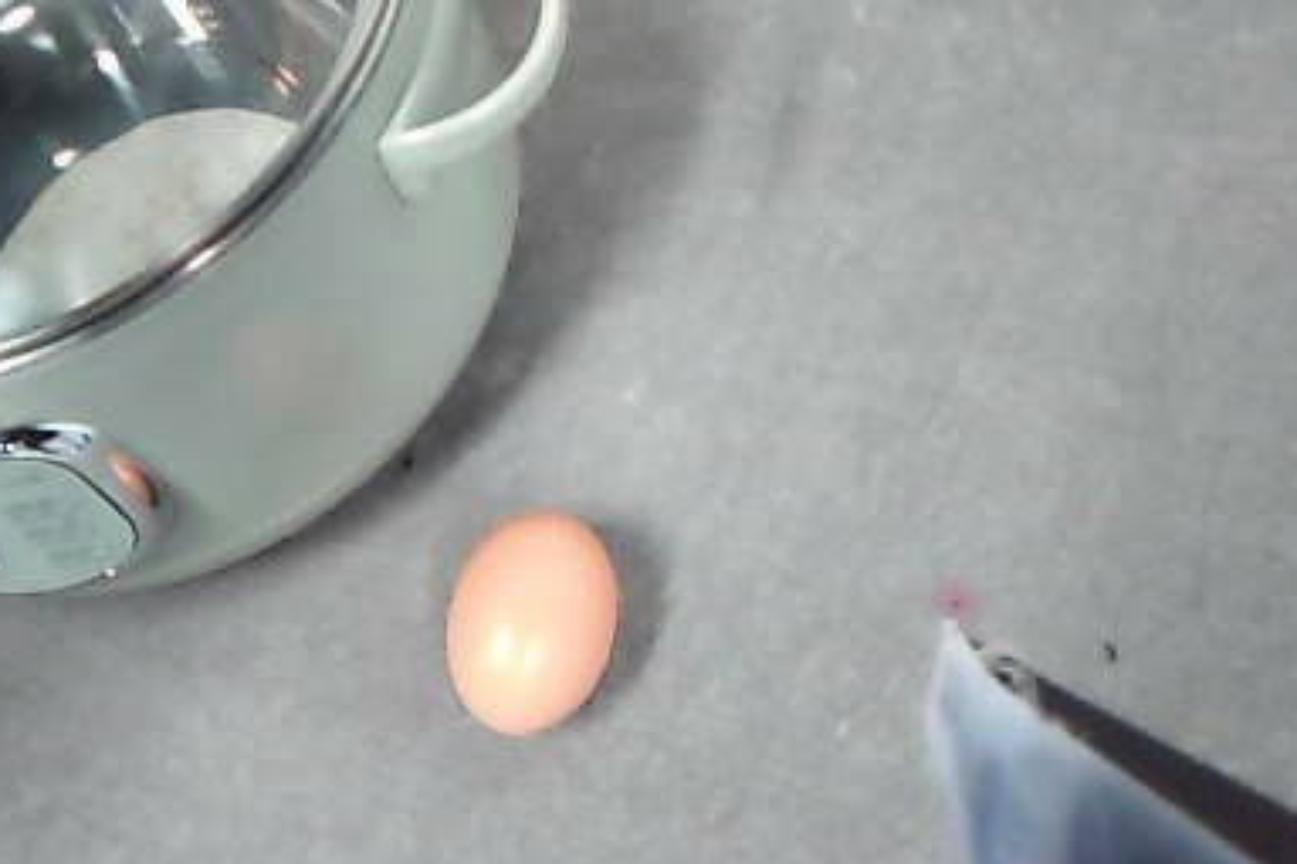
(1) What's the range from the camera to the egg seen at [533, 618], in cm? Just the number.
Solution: 38.0
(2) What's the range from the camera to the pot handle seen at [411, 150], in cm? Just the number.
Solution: 35.8
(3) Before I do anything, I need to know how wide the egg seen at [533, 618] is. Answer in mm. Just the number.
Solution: 42
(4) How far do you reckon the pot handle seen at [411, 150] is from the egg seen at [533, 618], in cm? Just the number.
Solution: 11.9
